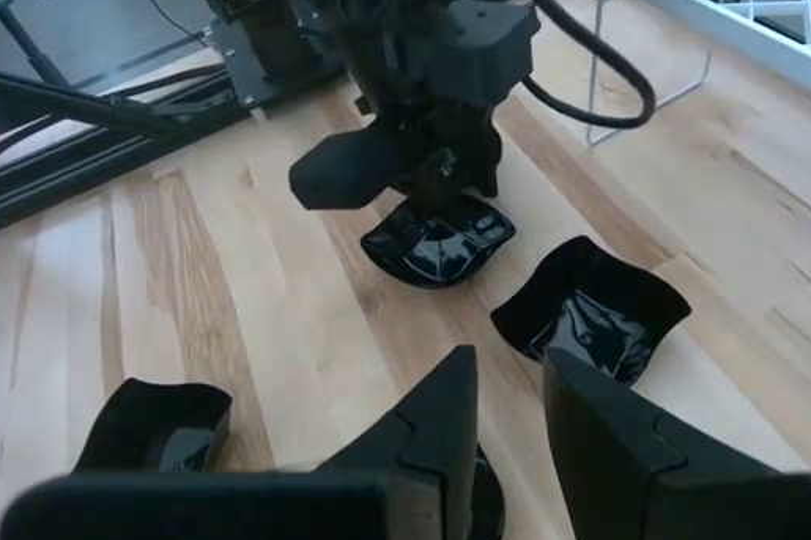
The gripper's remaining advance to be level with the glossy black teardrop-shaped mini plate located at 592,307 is 20.0 cm.
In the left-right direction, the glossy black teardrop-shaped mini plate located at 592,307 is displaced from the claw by 7.3 cm to the right.
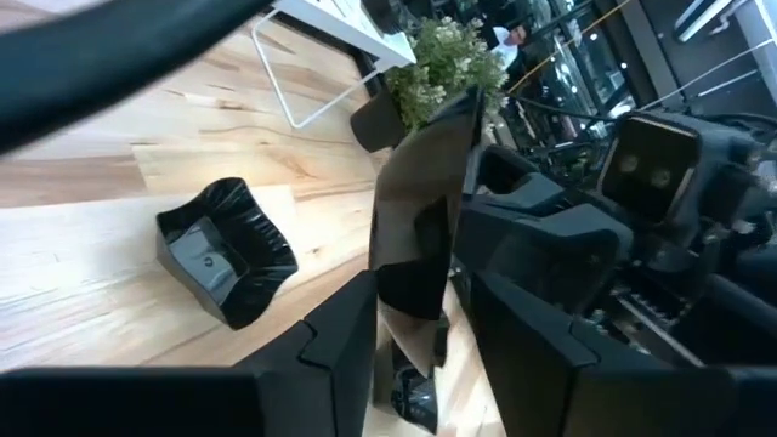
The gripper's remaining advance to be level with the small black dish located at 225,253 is 17.5 cm.
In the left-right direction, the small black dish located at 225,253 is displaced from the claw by 13.7 cm to the left.
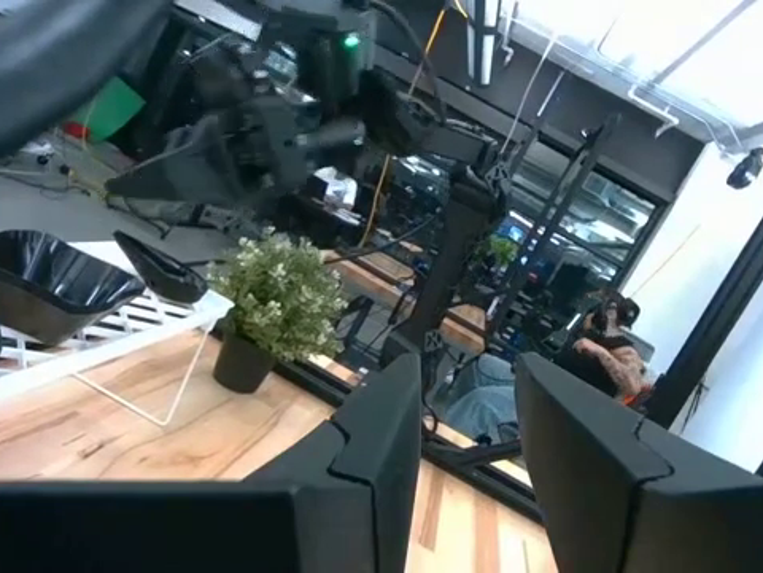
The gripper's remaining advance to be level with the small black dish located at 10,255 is 25.7 cm.
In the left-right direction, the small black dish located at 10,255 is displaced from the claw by 31.0 cm to the left.
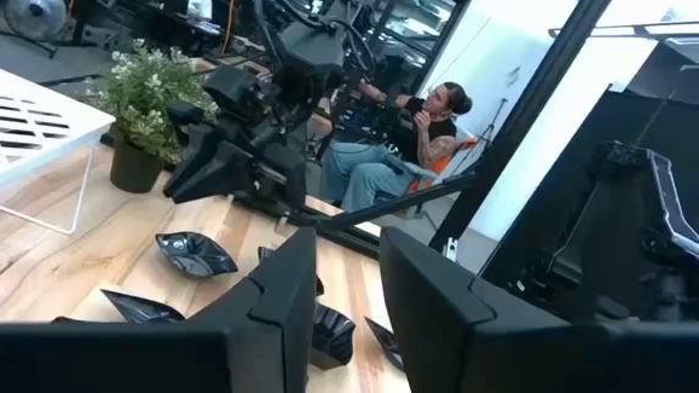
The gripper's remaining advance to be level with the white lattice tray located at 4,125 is 23.6 cm.
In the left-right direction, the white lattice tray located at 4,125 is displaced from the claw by 28.2 cm to the left.
